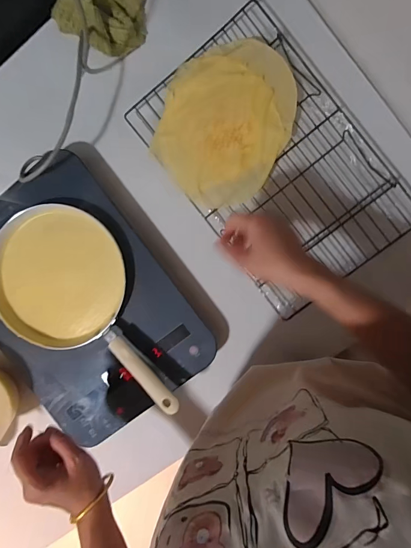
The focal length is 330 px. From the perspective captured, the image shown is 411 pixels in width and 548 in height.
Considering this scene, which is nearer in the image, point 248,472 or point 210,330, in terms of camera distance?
point 248,472

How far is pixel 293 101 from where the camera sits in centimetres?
48.0

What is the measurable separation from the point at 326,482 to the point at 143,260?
14.80 inches

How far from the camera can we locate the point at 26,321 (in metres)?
0.524

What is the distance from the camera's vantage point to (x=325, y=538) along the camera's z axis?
0.188 meters

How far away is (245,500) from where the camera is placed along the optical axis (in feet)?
0.763

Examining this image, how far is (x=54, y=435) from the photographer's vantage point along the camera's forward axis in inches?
15.94

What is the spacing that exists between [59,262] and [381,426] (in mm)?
485

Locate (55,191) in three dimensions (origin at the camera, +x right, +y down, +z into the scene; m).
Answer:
(-0.240, -0.132, 0.536)

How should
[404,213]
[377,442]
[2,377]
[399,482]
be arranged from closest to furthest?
[399,482] → [377,442] → [404,213] → [2,377]

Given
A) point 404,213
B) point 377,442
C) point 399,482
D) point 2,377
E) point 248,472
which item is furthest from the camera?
point 2,377

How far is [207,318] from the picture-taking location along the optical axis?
1.699 ft

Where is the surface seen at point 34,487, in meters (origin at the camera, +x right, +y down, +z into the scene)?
(-0.191, 0.239, 0.374)

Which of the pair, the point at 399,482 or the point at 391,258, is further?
the point at 391,258

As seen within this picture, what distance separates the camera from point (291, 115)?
48.2 centimetres

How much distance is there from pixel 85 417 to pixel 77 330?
145 mm

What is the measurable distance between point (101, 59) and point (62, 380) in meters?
0.513

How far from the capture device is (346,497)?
0.196 metres

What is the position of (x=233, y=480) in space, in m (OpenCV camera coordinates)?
(0.021, 0.158, 0.255)

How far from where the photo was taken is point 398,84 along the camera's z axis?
17.98 inches

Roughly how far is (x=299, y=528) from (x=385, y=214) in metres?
0.426

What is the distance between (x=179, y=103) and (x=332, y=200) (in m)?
0.267

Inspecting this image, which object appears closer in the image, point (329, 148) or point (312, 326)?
point (329, 148)
